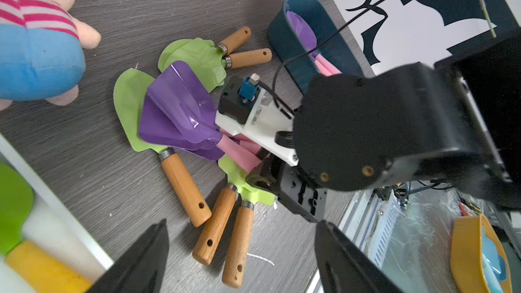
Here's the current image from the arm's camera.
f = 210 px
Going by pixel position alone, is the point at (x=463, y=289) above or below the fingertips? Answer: The point at (x=463, y=289) appears below the fingertips in the 2D image.
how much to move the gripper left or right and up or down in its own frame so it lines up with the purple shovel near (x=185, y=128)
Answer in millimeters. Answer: You'd move 56 mm to the left and 24 mm down.
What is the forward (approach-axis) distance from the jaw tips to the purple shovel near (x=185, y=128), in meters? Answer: Close to 0.135 m.
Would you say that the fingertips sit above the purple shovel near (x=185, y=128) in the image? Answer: No.
